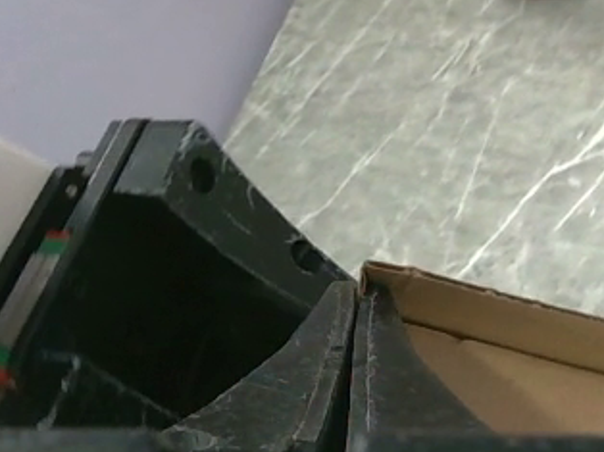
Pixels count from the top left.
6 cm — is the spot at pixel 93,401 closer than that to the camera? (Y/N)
N

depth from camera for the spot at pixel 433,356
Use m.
About 0.147 m.

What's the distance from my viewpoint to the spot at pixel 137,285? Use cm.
Depth: 15.4 cm.

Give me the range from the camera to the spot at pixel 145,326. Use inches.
Close to 6.0 in.

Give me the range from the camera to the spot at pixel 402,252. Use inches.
I'd say 19.8 in.

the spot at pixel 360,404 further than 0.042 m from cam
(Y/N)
Y

